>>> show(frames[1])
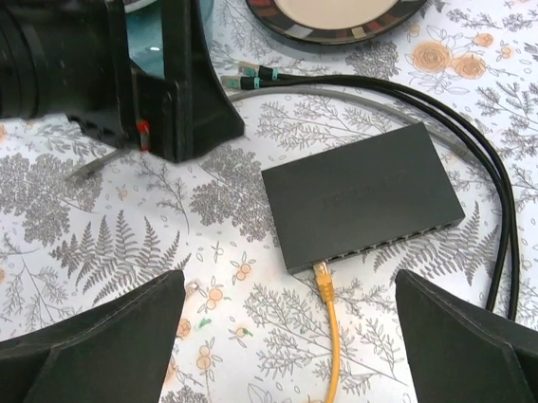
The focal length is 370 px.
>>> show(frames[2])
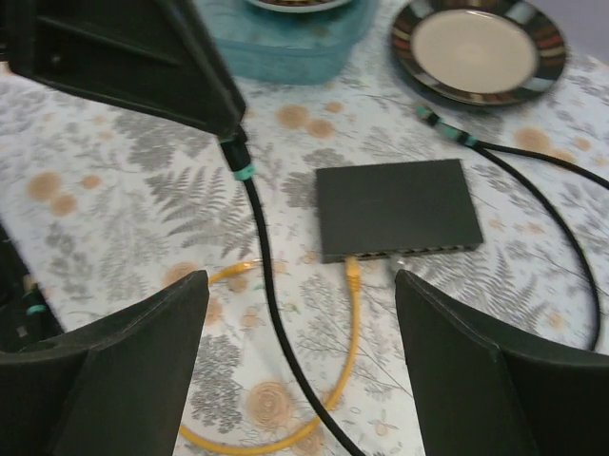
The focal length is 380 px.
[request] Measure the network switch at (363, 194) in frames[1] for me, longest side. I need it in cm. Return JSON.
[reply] {"result_cm": 15.8}
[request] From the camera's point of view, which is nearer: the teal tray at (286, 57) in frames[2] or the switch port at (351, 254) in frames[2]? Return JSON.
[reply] {"result": "switch port"}
